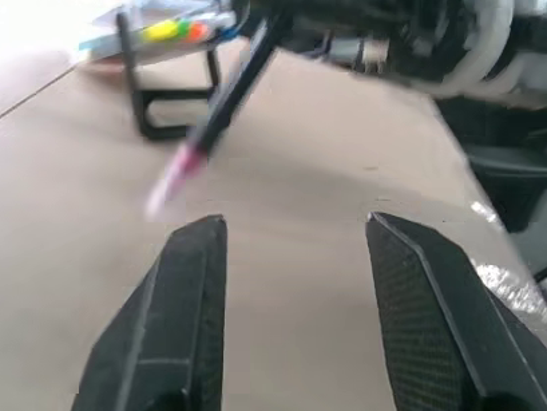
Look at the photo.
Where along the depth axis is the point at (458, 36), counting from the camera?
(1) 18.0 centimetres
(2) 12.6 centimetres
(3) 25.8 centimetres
3
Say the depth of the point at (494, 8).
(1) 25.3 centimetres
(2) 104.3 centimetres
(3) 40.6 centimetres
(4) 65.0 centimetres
1
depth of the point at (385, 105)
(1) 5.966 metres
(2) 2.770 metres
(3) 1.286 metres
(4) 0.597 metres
4
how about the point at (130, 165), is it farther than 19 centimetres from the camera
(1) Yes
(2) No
1
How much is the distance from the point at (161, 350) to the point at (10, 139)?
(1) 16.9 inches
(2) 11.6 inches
2
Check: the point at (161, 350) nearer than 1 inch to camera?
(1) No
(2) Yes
1
